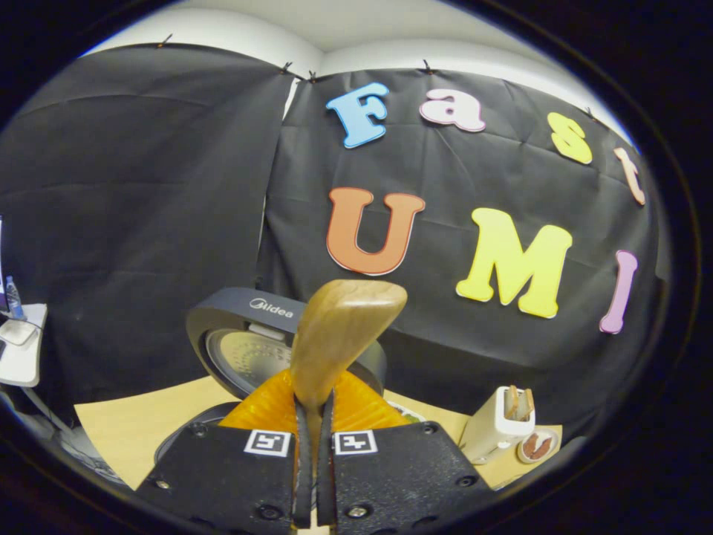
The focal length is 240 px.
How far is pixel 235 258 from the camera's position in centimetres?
78.7

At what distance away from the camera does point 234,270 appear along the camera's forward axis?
79.2 cm

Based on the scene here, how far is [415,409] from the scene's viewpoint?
22.34 inches

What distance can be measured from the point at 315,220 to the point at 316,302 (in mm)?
783

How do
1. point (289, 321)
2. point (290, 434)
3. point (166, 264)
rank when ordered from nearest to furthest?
point (290, 434)
point (289, 321)
point (166, 264)

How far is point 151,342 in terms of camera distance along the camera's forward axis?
668 millimetres

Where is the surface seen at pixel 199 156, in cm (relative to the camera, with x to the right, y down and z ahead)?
(-54.7, -47.5, 64.5)

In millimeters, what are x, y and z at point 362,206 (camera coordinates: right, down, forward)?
(26, -227, 774)

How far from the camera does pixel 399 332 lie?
73.3 centimetres

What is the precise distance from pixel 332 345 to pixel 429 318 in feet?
2.240

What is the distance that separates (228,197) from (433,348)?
2.942ft

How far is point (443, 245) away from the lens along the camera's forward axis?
2.321ft

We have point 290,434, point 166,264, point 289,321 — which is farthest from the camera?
point 166,264

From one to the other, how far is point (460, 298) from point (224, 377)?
662mm

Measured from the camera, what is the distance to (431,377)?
684mm

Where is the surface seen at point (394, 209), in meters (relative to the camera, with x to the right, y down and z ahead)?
(0.126, -0.211, 0.747)

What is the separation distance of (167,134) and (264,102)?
1.486 feet

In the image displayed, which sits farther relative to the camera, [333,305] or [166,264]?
[166,264]

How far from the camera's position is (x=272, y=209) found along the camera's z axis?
87.9 centimetres

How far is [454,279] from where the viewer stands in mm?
696

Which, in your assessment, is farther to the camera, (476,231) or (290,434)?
(476,231)

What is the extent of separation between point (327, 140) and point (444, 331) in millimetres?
898

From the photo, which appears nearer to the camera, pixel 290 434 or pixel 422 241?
pixel 290 434
